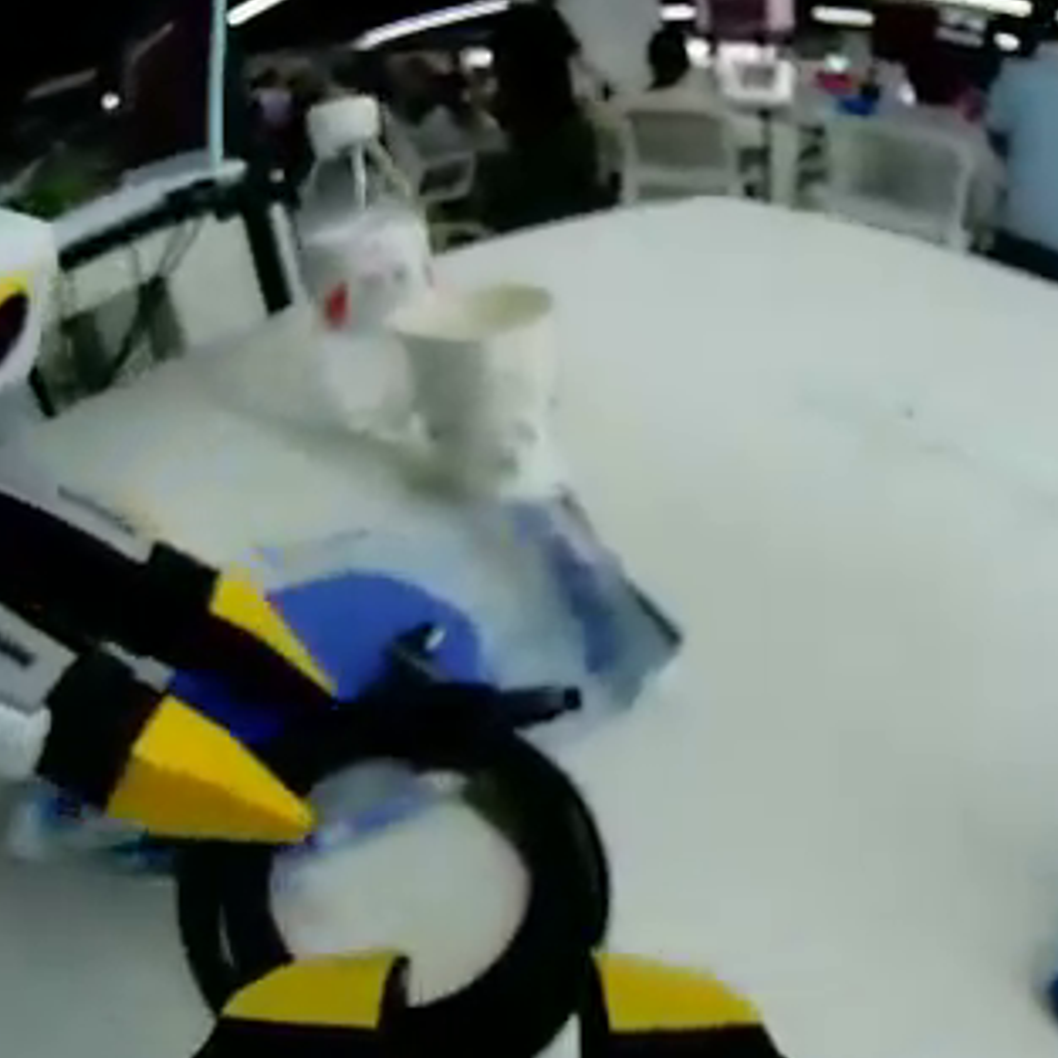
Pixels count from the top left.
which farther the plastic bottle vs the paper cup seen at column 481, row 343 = plastic bottle
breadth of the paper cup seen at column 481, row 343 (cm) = 5.6
